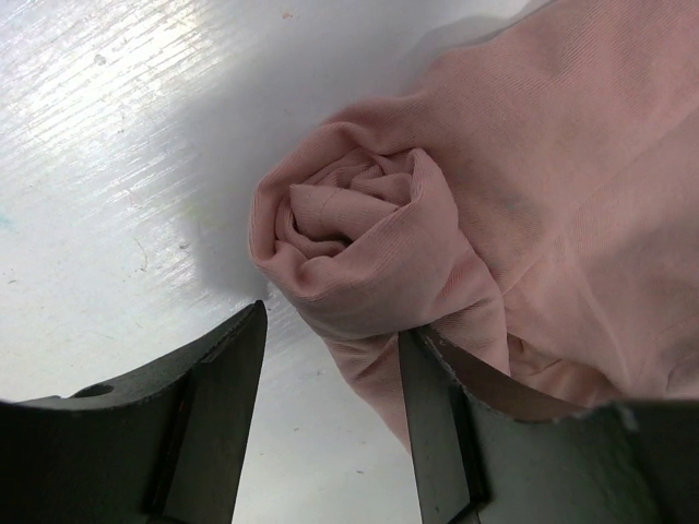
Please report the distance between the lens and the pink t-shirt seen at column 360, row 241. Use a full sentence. Looking through the camera, the pink t-shirt seen at column 360, row 241 is about 114 millimetres away.
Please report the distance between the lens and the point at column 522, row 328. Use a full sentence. Looking through the camera, the point at column 522, row 328 is about 161 millimetres away.
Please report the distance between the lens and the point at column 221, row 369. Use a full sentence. Looking through the camera, the point at column 221, row 369 is about 99 millimetres away.
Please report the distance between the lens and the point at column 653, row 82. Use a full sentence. Looking through the camera, the point at column 653, row 82 is about 118 millimetres away.
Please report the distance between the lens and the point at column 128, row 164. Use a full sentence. Looking through the camera, the point at column 128, row 164 is about 125 millimetres away.
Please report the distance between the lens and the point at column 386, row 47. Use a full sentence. Looking through the camera, the point at column 386, row 47 is about 122 millimetres away.
